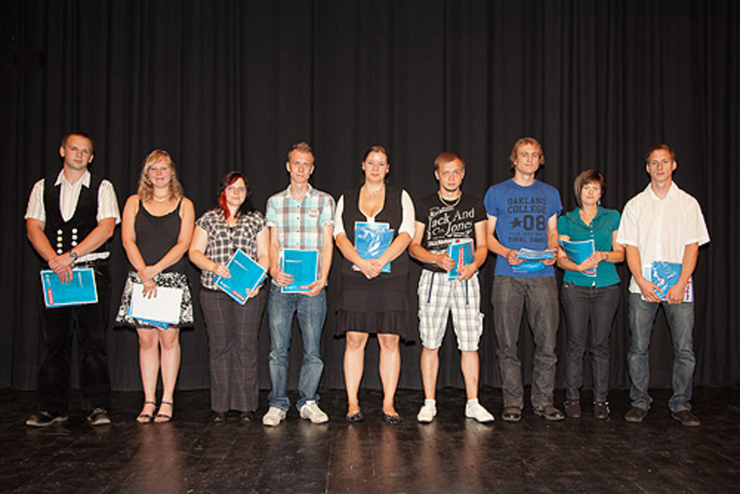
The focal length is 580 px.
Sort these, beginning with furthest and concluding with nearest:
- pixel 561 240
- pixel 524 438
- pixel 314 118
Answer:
pixel 314 118
pixel 561 240
pixel 524 438

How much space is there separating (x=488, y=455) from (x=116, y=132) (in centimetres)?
394

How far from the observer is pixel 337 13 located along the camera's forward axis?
498 centimetres

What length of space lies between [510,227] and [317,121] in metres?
1.97

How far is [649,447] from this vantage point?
3.31 metres

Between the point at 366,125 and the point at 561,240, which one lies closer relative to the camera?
the point at 561,240

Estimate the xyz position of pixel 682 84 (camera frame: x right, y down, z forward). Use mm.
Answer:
(2741, -1427, 5070)

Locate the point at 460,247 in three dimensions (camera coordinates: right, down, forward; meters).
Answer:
(0.59, 0.00, 3.76)

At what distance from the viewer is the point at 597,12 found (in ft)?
16.7

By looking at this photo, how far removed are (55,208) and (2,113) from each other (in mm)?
1832

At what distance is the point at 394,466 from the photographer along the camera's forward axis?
2.96 m

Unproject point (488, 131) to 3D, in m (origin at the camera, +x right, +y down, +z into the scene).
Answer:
(1.03, -1.01, 5.04)

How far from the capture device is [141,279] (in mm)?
3766

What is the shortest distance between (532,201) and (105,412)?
10.4 feet

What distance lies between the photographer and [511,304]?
3.94 m

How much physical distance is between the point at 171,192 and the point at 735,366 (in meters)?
4.85

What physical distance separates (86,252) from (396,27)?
3.07 m

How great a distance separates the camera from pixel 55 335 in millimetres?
3848

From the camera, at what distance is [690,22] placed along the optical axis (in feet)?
16.6

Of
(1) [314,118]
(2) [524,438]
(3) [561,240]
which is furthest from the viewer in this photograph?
(1) [314,118]

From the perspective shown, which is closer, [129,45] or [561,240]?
[561,240]

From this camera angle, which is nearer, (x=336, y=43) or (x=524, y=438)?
(x=524, y=438)

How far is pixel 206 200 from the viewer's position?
16.2 ft
